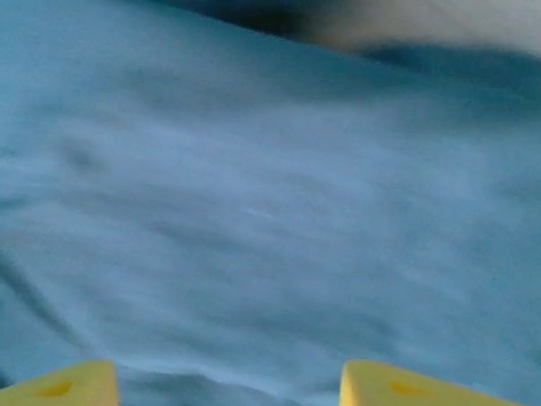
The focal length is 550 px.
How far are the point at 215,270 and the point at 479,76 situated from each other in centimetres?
13.0

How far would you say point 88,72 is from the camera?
21.9 centimetres

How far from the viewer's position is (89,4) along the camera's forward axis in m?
0.212

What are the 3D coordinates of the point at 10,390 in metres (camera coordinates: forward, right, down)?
(0.076, -0.038, 0.027)

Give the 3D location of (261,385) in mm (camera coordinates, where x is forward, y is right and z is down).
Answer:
(248, -5, 82)

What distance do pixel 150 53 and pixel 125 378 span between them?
160 millimetres

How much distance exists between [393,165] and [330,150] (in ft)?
0.078

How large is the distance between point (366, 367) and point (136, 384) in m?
0.209

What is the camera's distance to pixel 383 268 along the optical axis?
222mm

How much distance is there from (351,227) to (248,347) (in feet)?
0.237

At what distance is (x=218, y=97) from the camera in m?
0.213

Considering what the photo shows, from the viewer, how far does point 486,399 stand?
77mm

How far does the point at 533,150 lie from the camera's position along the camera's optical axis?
19.2 centimetres

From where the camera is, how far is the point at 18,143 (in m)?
0.231

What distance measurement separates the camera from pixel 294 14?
21.0 cm

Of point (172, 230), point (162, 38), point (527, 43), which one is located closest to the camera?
point (527, 43)

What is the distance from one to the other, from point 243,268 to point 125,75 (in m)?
0.096

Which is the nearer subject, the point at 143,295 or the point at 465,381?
the point at 465,381

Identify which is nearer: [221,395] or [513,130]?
[513,130]

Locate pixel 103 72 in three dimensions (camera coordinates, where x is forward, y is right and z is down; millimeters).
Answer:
(218, -69, -54)

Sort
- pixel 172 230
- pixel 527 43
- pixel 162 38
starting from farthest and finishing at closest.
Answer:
pixel 172 230
pixel 162 38
pixel 527 43

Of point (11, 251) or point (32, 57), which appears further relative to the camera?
point (11, 251)

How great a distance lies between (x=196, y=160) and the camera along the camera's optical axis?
22.6cm
